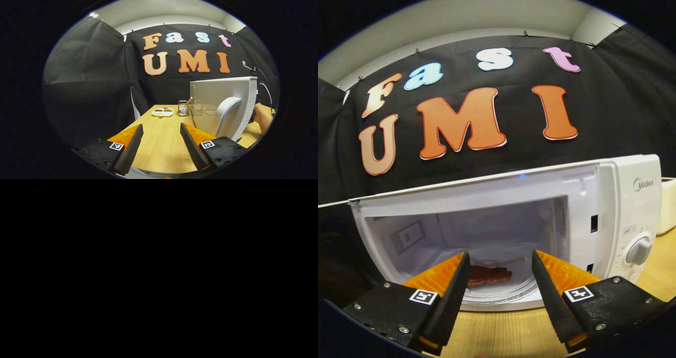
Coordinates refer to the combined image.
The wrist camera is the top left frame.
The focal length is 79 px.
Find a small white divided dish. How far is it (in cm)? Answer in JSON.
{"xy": [162, 112], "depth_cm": 58.7}
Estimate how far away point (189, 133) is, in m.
0.10
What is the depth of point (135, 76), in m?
1.00
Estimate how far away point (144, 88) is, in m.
1.02
